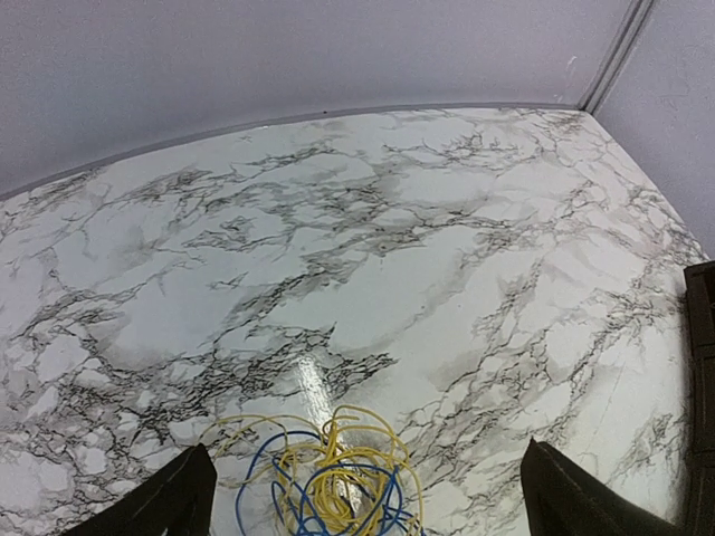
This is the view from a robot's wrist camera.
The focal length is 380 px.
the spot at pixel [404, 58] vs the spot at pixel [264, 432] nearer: spot at pixel [264, 432]
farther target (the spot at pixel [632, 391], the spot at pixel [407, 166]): spot at pixel [407, 166]
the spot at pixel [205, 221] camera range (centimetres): 34
